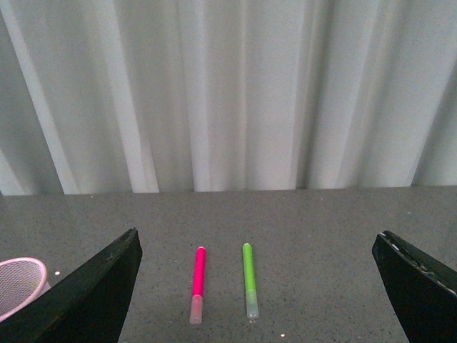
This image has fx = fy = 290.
how far ahead of the gripper tips is the green marker at (250, 278) along its axis
Round it. Answer: 22 cm.
how far is the hand from the pink pen at (201, 256) at the finger tips
Round it. Answer: 39 cm.
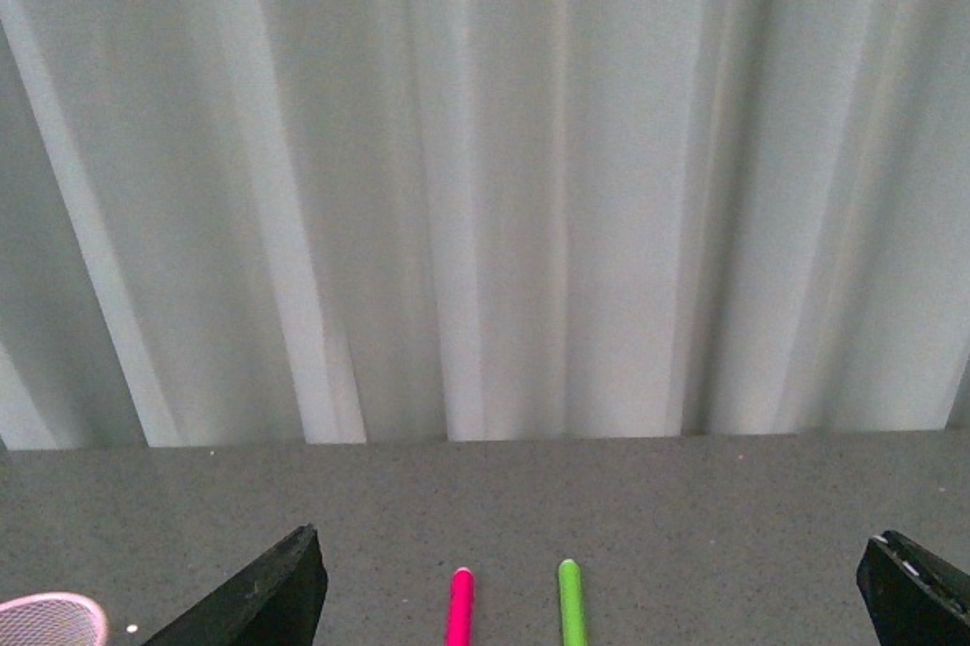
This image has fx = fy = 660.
how far ahead of the gripper tips is the pink pen at (462, 590) along its axis
Round it. Answer: 26 cm.
how far is the hand from the green marker at (576, 640) at the finger tips
Round it. Answer: 35 cm.
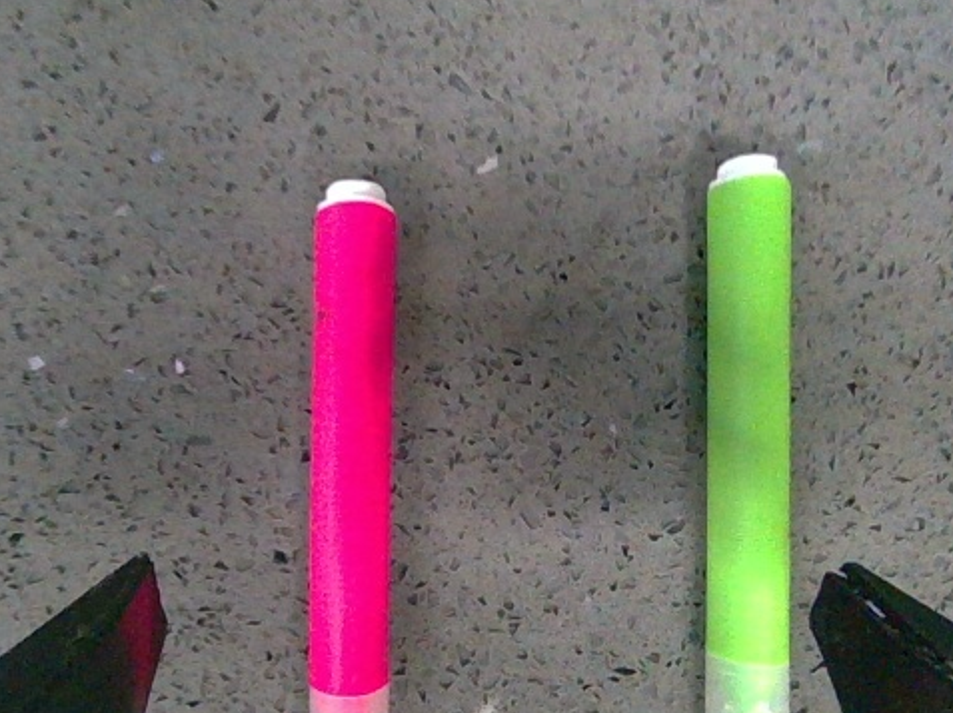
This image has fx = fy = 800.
how far ahead of the gripper tips is the green marker at (748, 528) along its axis
Round it. Answer: 4 cm.
how far is the hand from the pink pen at (356, 226) at the finger tips
Round it. Answer: 8 cm.
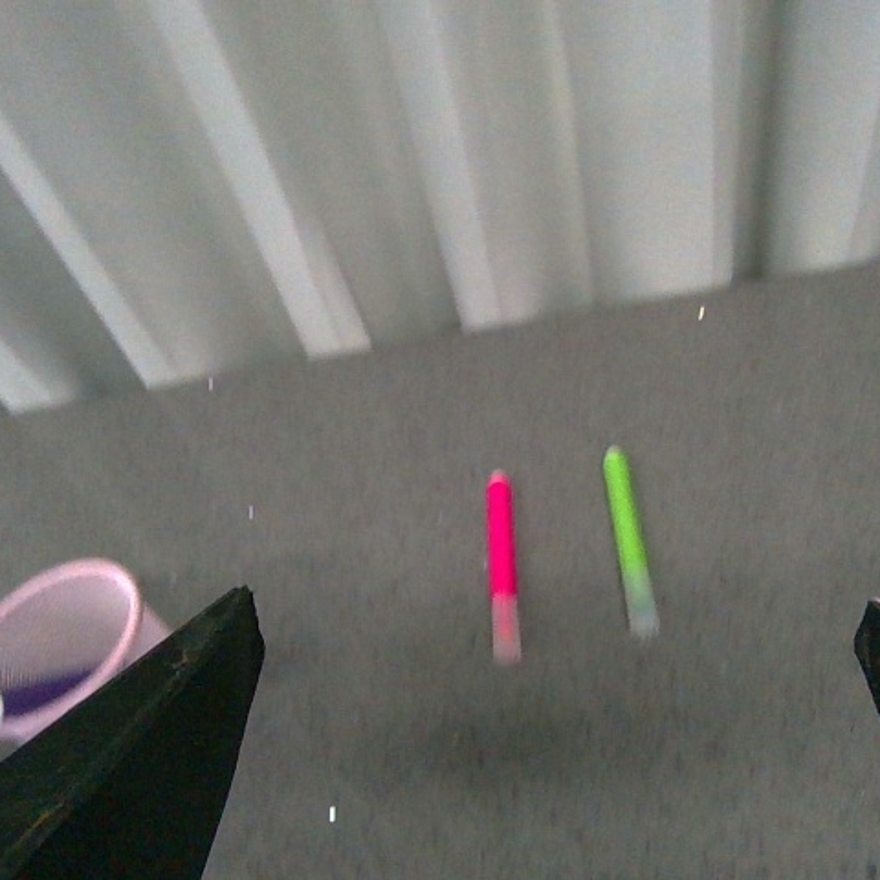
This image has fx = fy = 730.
how far ahead of the gripper tips is the pink pen at (499, 503) along its axis
Round it. Answer: 32 cm.
how far is the hand from the pink cup at (76, 624) at the finger tips
Round it. Answer: 36 cm.
